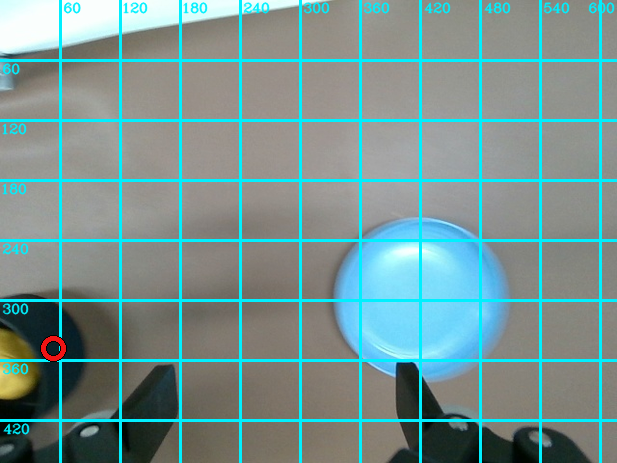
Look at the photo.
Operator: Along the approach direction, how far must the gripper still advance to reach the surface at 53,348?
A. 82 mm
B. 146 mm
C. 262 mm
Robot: C
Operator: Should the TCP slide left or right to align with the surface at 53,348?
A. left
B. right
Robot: A
